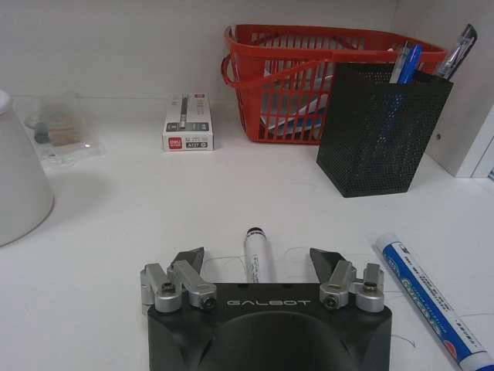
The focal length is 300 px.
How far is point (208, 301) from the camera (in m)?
0.120
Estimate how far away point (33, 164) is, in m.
0.234
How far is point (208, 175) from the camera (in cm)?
31.5
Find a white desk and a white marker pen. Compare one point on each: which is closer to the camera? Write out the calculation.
White desk: at (153, 208), depth: about 26.7 cm
White marker pen: at (258, 257), depth: about 20.9 cm
Compare the depths: 20.9 < 26.7
Answer: white marker pen
